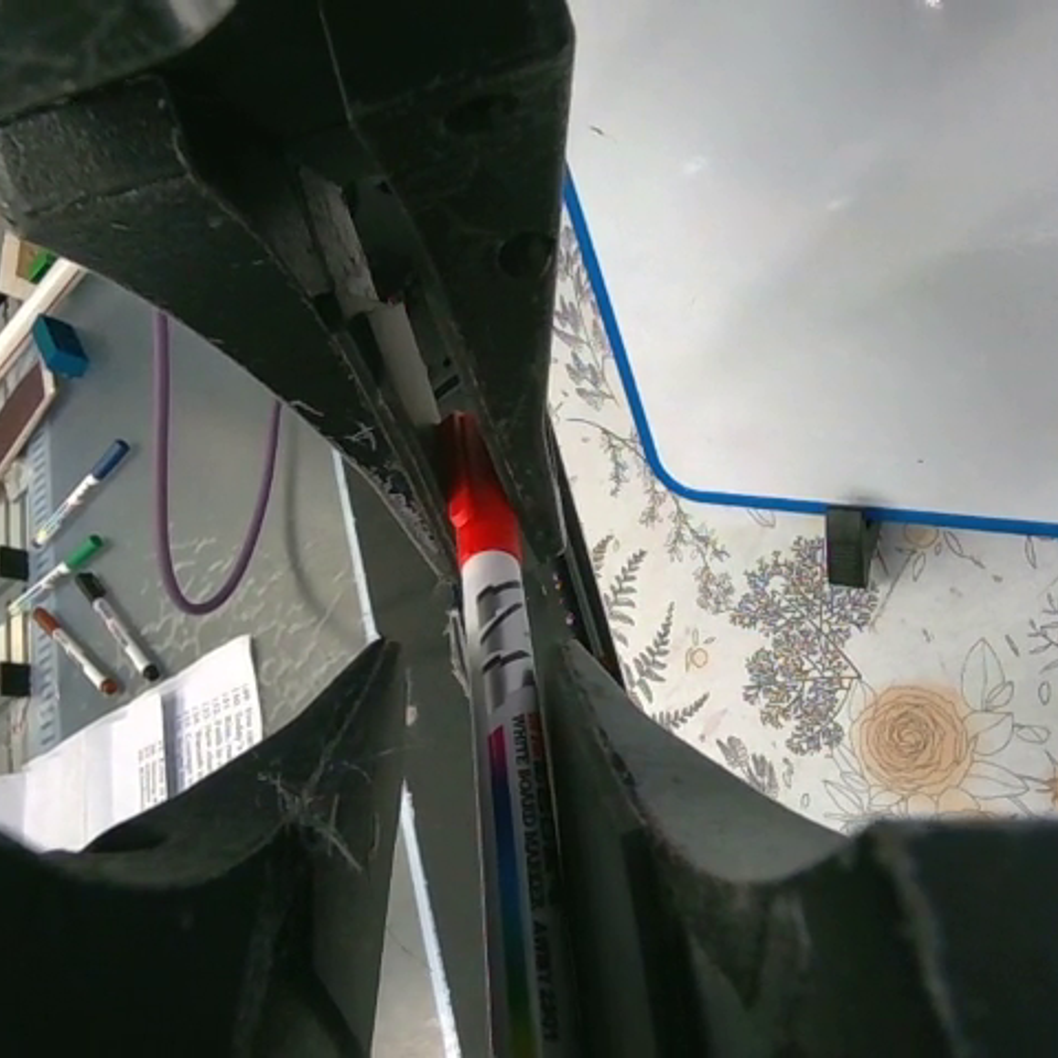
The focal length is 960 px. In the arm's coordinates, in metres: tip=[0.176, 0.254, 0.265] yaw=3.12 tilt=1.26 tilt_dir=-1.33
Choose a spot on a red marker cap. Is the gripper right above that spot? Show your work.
Red marker cap: pixel (486, 523)
Spot straight below the gripper: (473, 657)
Gap right in the picture ≈ -0.005 m
Gap up in the picture ≈ 0.025 m
Picture right, in the arm's axes = (cos(yaw), sin(yaw)) = (cos(3.12), sin(3.12)) = (-1.000, 0.022)
Picture up, in the arm's axes = (-sin(yaw), cos(yaw)) = (-0.022, -1.000)
Move = gap right × picture right + gap up × picture up = -0.005 × (-1.000, 0.022) + 0.025 × (-0.022, -1.000) = (0.004, -0.025) m
Target = tip + move = (0.176, 0.254) + (0.004, -0.025) = (0.180, 0.229) m
Distance to move = √(0.004² + (-0.025)²) = 0.025 m
Lined up (within 0.02 m)? 0.025 ≥ 0.02, so no
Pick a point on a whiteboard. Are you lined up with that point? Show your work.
Whiteboard: pixel (992, 232)
Spot straight below the gripper: (473, 657)
Gap right in the picture ≈ 0.060 m
Gap up in the picture ≈ 0.131 m
Picture right, in the arm's axes = (cos(yaw), sin(yaw)) = (cos(3.12), sin(3.12)) = (-1.000, 0.022)
Picture up, in the arm's axes = (-sin(yaw), cos(yaw)) = (-0.022, -1.000)
Move = gap right × picture right + gap up × picture up = 0.060 × (-1.000, 0.022) + 0.131 × (-0.022, -1.000) = (-0.063, -0.130) m
Target = tip + move = (0.176, 0.254) + (-0.063, -0.130) = (0.113, 0.124) m
Distance to move = √((-0.063)² + (-0.130)²) = 0.144 m
Lined up (within 0.02 m)? 0.144 ≥ 0.02, so no
